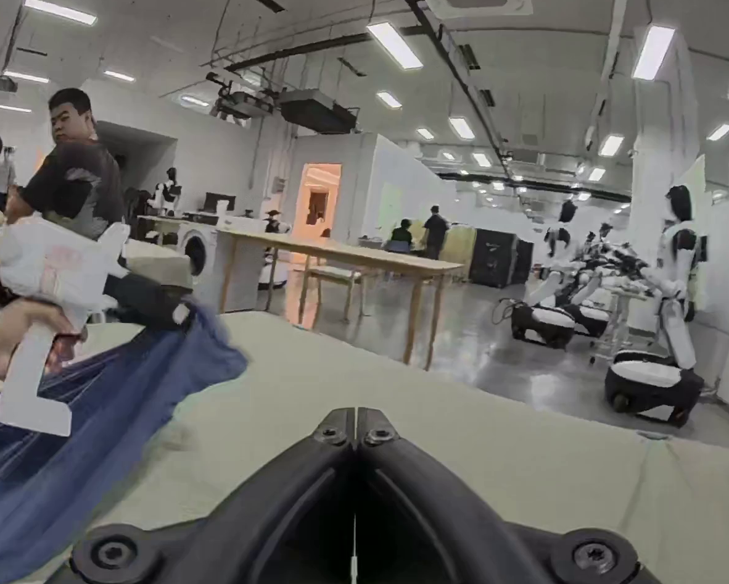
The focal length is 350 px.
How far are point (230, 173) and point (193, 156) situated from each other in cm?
101.5

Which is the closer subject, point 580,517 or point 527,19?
point 580,517

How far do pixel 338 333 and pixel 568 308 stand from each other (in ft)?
9.944

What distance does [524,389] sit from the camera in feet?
7.365

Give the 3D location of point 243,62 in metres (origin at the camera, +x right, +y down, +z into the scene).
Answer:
(-2.245, -4.225, 5.294)

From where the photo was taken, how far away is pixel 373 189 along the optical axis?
7380 millimetres

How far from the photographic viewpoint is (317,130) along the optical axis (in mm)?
7469

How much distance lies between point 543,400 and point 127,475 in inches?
90.95

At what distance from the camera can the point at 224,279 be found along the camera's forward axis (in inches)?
107.41

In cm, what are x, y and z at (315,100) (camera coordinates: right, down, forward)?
(-96.4, -375.8, 615.6)

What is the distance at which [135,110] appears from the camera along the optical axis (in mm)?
5450

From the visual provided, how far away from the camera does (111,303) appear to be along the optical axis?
0.968ft

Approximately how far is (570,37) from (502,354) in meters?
5.997

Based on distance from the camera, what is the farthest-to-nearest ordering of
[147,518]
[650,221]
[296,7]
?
[296,7] → [650,221] → [147,518]

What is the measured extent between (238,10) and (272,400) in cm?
802.3

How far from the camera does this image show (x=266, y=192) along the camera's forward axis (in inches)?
310.28

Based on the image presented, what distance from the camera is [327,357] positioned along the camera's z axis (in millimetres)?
1121

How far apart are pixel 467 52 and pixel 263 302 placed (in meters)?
6.763

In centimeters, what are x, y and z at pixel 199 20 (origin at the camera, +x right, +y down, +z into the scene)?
(-371.7, -600.1, 565.3)

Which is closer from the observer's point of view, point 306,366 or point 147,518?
point 147,518

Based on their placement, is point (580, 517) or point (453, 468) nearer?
point (580, 517)

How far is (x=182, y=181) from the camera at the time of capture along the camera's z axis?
21.620ft

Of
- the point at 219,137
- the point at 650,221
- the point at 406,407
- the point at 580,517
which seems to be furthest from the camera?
the point at 219,137
